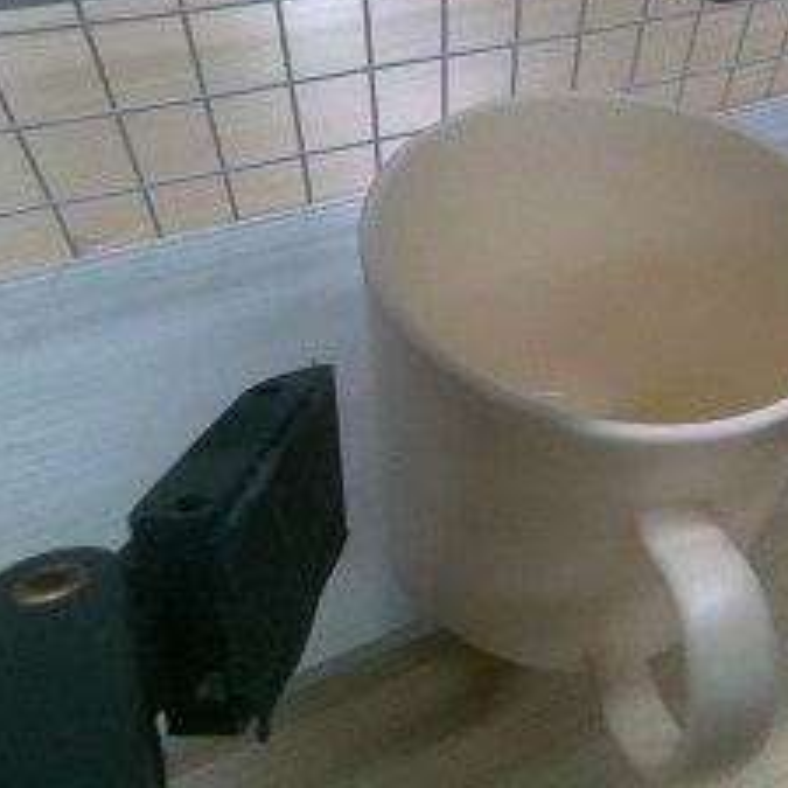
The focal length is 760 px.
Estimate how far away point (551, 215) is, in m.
0.179
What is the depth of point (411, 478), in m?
0.138
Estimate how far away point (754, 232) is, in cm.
16.5
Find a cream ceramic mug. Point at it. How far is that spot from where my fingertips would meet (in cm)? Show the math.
Where the fingertips would meet: at (577, 411), depth ~ 11.2 cm
Cream ceramic mug: at (618, 271), depth ~ 18.9 cm
Forward = object depth - fingertip depth = 18.9 - 11.2 = 7.7 cm
Right of the fingertips ~ 1.8 cm
Down from the fingertips ~ -3.0 cm
Total distance = sqrt(forward**2 + right**2 + down**2) = sqrt(7.7**2 + 1.8**2 + (-3.0)**2) = 8.5 cm
